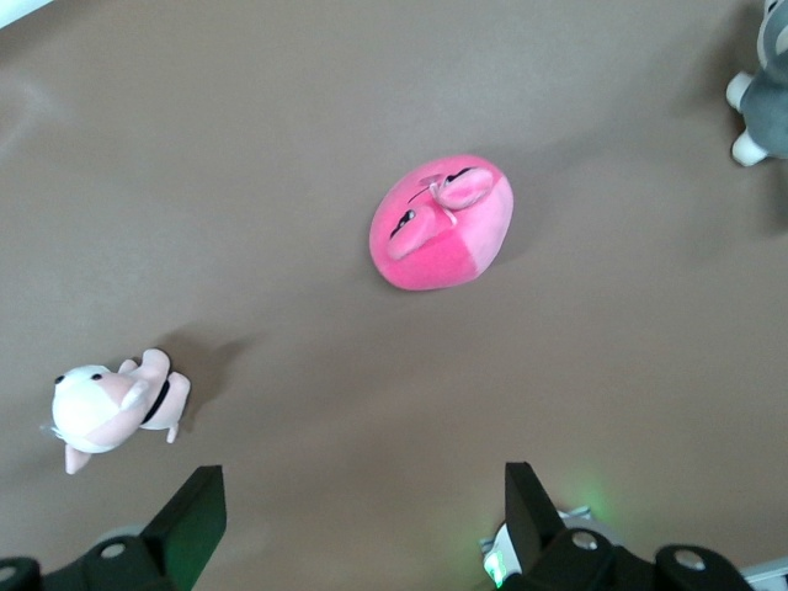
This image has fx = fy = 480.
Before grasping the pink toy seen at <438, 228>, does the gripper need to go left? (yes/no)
no
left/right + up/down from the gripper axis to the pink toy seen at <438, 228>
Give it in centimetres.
right: 5.9 cm, up: 9.3 cm
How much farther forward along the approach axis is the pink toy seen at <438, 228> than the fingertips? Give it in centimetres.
about 36.0 cm
